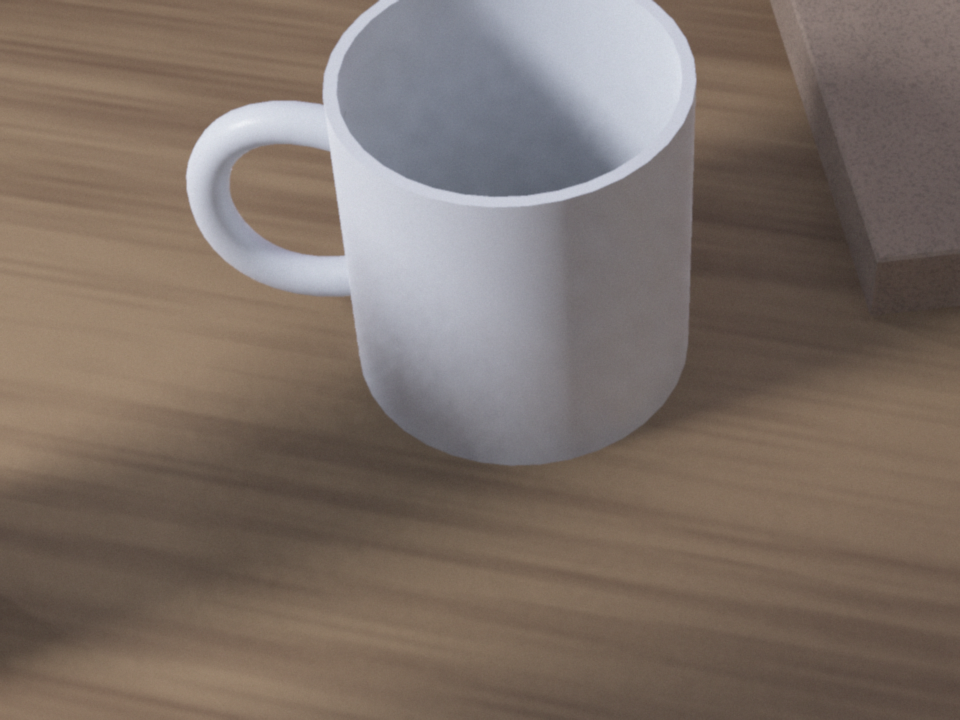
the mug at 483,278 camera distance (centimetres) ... 46
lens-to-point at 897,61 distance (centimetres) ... 56
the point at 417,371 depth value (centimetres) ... 49
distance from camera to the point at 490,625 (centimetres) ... 47
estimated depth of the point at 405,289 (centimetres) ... 47
